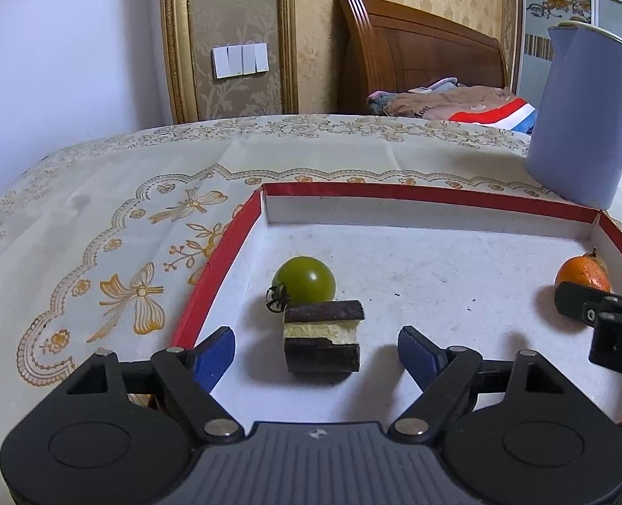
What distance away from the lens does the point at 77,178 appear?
379 millimetres

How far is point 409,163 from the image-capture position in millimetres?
363

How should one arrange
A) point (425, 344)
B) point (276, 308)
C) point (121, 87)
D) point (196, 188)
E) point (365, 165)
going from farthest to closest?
1. point (121, 87)
2. point (365, 165)
3. point (196, 188)
4. point (276, 308)
5. point (425, 344)

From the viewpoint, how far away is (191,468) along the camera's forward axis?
47 mm

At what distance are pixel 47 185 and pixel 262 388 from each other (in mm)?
484

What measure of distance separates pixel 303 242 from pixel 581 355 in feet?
0.694

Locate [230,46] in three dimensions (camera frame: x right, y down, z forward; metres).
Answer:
(-0.224, -0.569, 0.746)

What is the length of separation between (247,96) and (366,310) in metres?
0.867

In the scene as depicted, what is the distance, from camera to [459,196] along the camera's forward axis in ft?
0.765

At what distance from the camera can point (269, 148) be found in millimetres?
405

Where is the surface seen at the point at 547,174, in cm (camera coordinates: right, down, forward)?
(30.6, -10.2, 32.9)

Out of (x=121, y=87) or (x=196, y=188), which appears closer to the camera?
(x=196, y=188)

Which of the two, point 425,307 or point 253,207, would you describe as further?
point 253,207

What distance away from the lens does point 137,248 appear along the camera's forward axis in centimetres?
24.1

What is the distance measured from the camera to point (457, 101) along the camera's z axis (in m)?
1.099

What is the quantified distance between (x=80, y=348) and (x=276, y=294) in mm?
133

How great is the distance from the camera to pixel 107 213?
0.291 meters
